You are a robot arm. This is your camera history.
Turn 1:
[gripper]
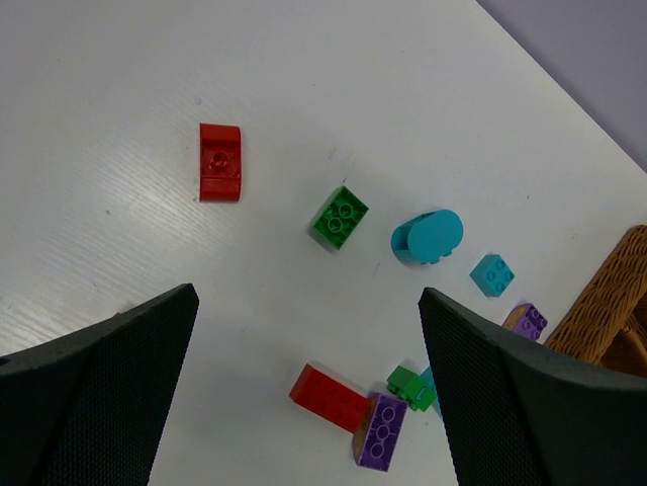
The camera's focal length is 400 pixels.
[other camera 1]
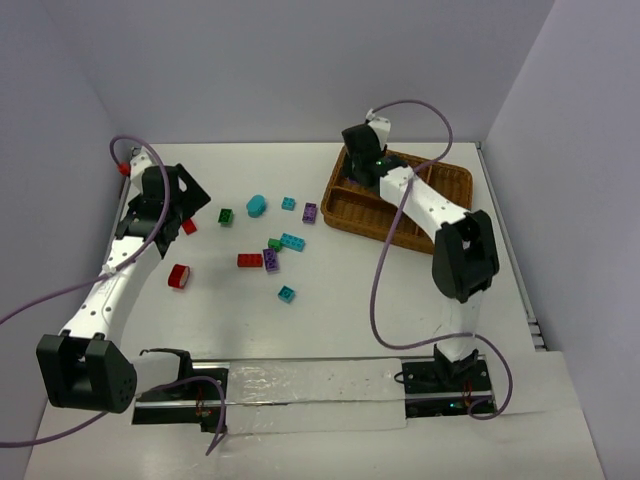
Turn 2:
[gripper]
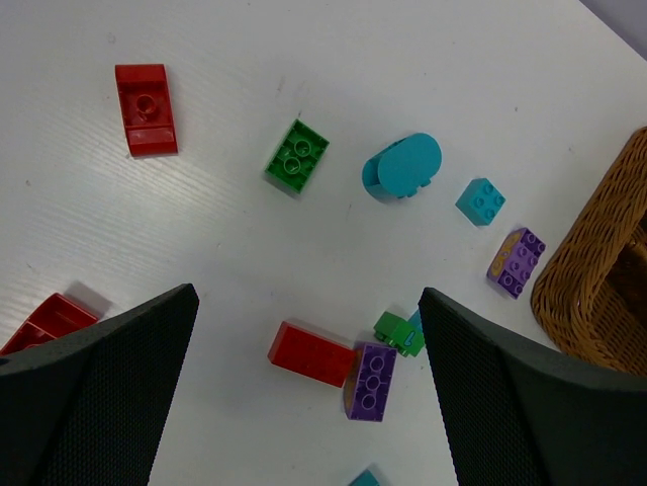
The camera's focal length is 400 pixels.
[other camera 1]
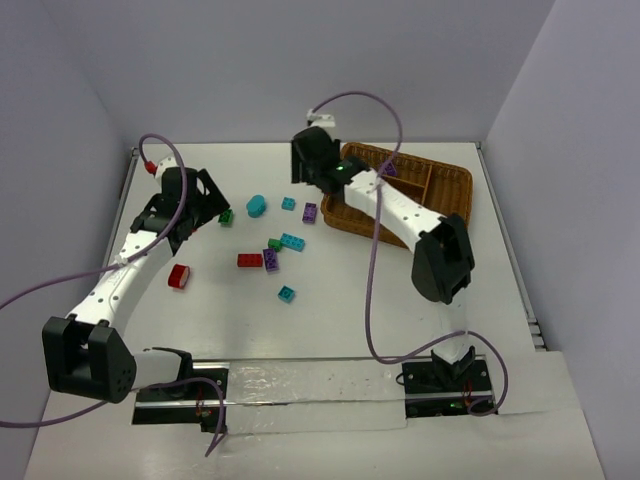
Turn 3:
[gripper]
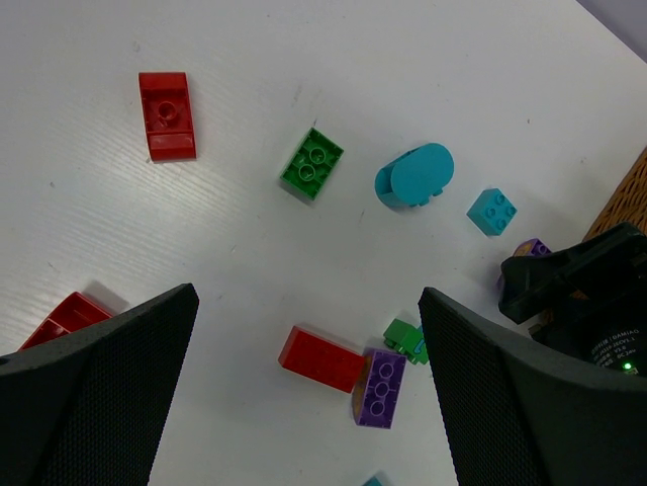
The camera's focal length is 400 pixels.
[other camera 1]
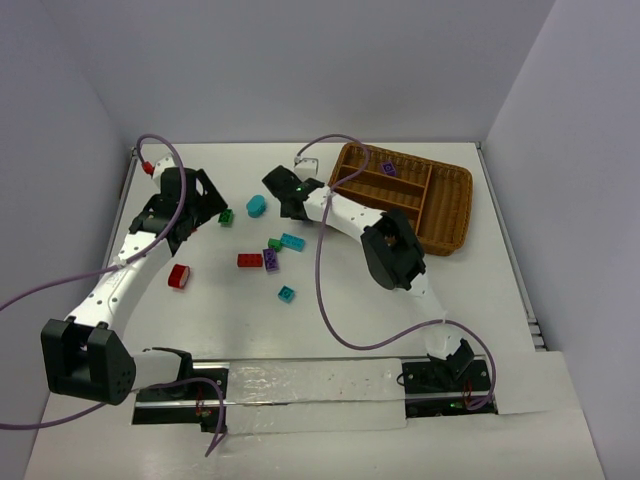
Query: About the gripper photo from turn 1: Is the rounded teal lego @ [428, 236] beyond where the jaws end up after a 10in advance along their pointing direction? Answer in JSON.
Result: {"estimate": false}
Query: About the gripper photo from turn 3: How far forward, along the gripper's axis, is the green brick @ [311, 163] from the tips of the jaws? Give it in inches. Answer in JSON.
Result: {"estimate_in": 6.4}
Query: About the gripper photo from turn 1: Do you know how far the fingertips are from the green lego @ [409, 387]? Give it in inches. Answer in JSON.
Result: {"estimate_in": 9.4}
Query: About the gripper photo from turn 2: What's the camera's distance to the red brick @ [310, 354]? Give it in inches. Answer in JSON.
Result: {"estimate_in": 12.2}
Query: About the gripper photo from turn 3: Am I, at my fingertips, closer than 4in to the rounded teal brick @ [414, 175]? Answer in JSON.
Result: {"estimate": false}
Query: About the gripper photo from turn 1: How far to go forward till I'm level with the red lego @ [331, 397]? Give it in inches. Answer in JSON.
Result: {"estimate_in": 1.3}
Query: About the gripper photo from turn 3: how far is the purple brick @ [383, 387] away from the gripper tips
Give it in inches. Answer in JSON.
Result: {"estimate_in": 8.4}
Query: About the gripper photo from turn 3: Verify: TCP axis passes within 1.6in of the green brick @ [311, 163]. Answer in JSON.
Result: {"estimate": false}
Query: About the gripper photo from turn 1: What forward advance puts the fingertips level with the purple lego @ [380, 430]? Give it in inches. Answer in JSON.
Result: {"estimate_in": 0.6}
